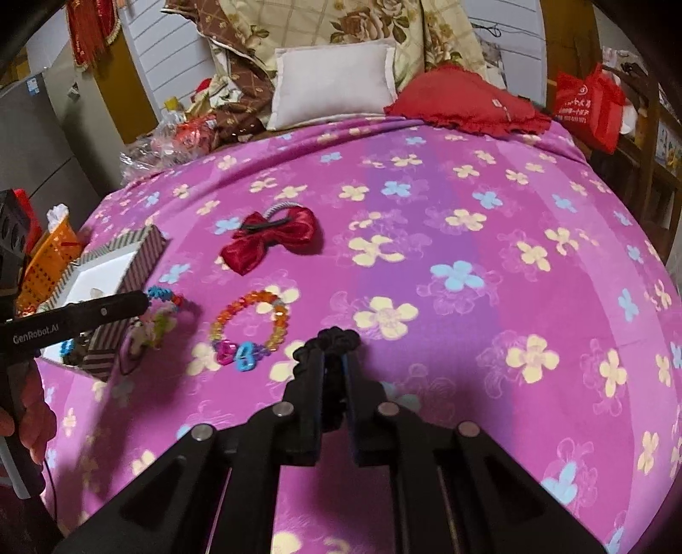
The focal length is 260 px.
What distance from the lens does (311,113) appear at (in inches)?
25.35

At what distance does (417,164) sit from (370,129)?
0.521 feet

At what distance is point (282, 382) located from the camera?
0.170m

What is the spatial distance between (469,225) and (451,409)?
0.180 meters

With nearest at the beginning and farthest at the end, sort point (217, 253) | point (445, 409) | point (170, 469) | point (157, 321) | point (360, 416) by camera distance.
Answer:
point (170, 469) → point (360, 416) → point (445, 409) → point (157, 321) → point (217, 253)

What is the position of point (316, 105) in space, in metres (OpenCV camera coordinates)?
(-0.039, -0.547, 0.625)

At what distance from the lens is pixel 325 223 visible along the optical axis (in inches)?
10.65

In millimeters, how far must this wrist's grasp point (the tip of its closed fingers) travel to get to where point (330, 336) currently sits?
18

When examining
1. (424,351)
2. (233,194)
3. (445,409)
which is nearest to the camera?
(445,409)

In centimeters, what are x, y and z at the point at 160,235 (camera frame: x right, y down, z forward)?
(-24.4, -8.0, 31.2)

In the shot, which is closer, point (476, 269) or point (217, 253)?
point (476, 269)

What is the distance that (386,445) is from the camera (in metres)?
0.065

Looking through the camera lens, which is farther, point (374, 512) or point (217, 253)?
point (217, 253)

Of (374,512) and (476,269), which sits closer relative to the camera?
(374,512)

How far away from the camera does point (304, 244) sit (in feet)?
0.755

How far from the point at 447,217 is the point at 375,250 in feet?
0.296

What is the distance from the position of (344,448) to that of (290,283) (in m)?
0.143

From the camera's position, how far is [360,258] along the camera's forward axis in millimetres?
229

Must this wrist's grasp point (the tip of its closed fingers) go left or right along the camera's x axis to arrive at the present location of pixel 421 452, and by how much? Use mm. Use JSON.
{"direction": "right", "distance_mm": 23}

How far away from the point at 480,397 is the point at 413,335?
0.212 feet

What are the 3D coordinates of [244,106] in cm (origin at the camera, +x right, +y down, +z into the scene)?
(-27.3, -59.8, 65.5)

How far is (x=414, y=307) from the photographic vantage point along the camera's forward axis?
0.612 ft

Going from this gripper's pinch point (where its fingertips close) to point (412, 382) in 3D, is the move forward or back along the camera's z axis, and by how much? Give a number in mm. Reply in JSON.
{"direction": "forward", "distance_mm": 23}

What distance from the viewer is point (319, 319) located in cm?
19.7

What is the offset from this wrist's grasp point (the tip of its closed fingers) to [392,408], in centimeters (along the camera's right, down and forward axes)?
(1.9, 0.1, -5.3)

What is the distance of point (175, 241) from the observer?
32.7 centimetres

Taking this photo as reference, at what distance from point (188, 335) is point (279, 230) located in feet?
0.439
